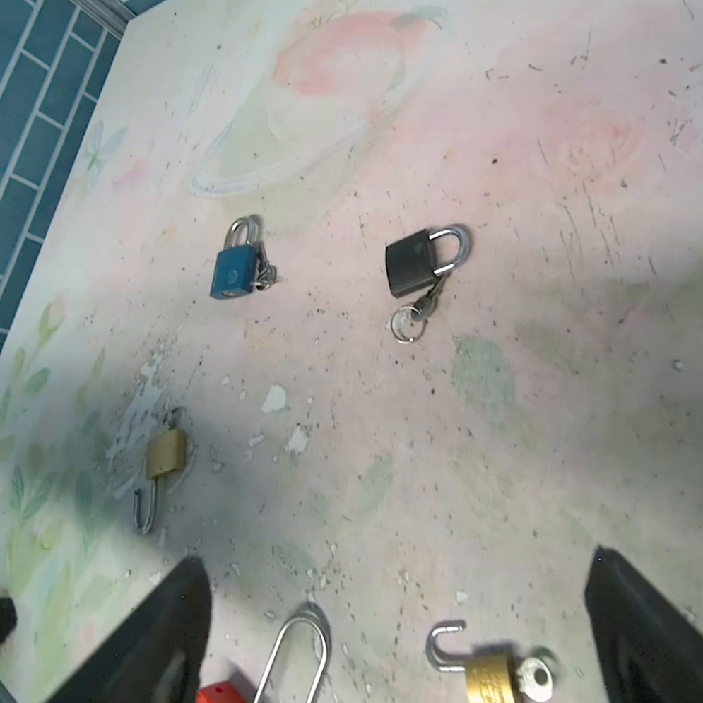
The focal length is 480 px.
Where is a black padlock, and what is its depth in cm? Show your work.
Location: (415, 272)
Edges: (386, 271), (470, 244)
Size in pixels = √((470 - 386)² + (271 - 244)²) = 88 px
True size ≈ 5.1 cm
Distance from the camera = focal length × true size / size in pixels = 480 × 5.1 / 88 = 27.8 cm
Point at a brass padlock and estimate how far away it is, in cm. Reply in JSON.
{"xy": [495, 681], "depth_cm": 19.6}
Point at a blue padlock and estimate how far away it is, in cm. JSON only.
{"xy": [246, 272], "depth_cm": 36.0}
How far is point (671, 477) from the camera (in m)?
0.192
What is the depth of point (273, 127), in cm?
41.7
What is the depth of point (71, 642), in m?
0.355
